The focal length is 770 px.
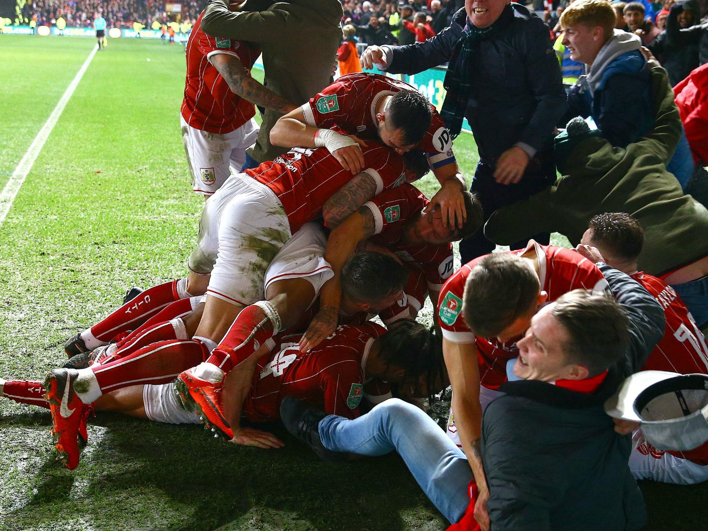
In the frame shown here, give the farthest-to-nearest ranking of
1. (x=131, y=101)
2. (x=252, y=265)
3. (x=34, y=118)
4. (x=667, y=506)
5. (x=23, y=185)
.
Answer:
1. (x=131, y=101)
2. (x=34, y=118)
3. (x=23, y=185)
4. (x=252, y=265)
5. (x=667, y=506)

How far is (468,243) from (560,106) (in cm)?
85

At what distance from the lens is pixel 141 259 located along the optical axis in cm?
517

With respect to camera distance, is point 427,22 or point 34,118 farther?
point 427,22

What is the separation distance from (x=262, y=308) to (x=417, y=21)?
16669 mm

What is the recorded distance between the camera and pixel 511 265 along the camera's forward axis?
2.09 metres

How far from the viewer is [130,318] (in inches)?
142

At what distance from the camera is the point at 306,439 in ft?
9.15

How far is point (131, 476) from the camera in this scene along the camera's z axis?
2.72 meters

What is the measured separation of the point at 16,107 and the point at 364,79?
10.6 metres

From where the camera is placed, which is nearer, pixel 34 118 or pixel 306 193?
pixel 306 193

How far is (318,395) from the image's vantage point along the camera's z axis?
116 inches

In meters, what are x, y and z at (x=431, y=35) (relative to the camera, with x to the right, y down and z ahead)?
(1.76, -5.22, 17.52)

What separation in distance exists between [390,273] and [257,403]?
72 centimetres

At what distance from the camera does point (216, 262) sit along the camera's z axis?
3.27m

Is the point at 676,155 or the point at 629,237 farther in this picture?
the point at 676,155

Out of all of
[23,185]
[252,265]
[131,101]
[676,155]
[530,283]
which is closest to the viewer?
[530,283]

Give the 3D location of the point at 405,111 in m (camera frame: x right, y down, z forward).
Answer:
(0.21, -0.63, 3.16)

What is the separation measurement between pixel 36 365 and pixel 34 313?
27.2 inches

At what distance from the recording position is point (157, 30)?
161 feet

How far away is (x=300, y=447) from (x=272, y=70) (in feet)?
7.36

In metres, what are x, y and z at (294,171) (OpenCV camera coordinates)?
(-0.25, -0.40, 3.27)

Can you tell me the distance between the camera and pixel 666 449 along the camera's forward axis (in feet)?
6.63
